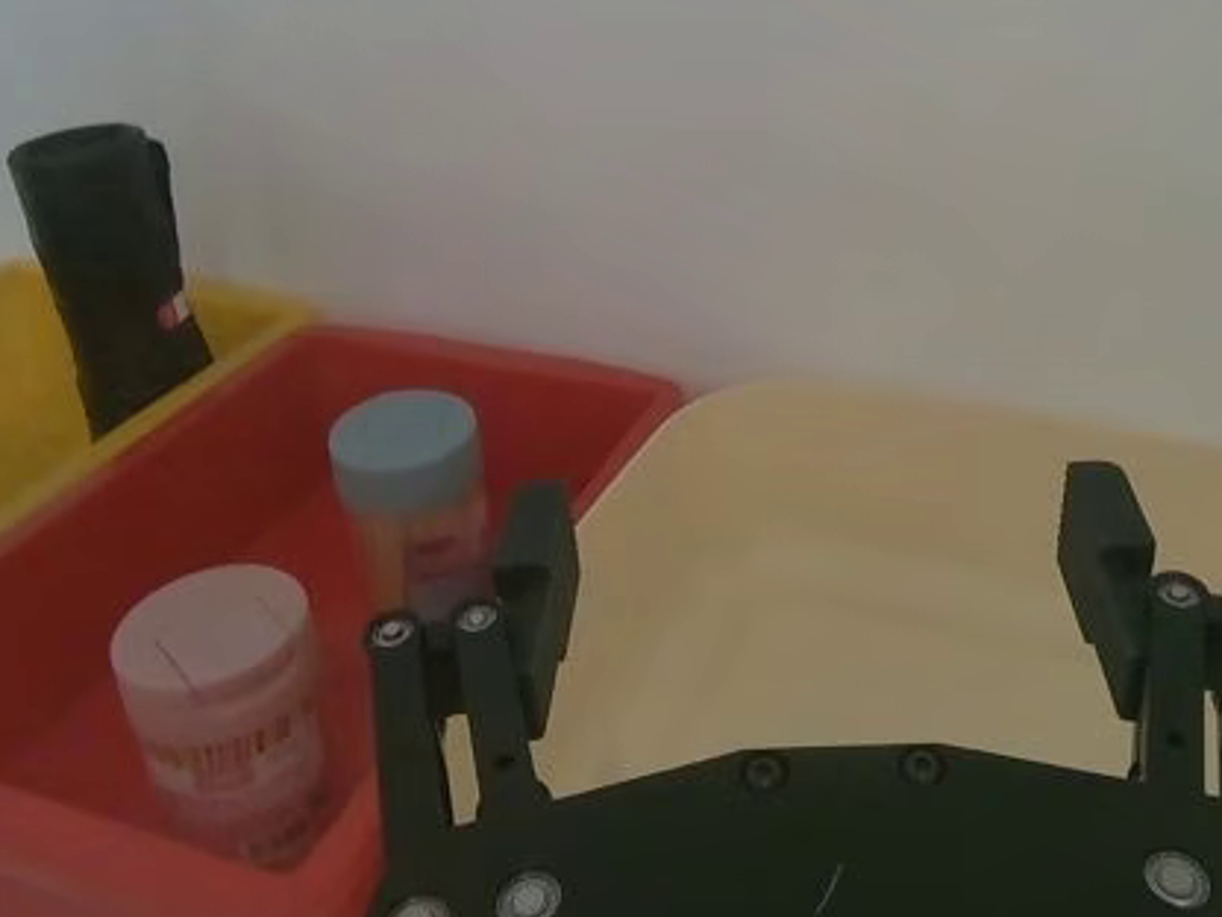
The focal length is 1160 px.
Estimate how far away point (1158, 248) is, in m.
0.389
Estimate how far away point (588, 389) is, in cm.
45.0
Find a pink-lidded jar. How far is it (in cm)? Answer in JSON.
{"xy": [215, 656], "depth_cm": 29.6}
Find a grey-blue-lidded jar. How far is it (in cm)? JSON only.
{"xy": [403, 451], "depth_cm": 38.1}
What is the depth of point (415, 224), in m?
0.484
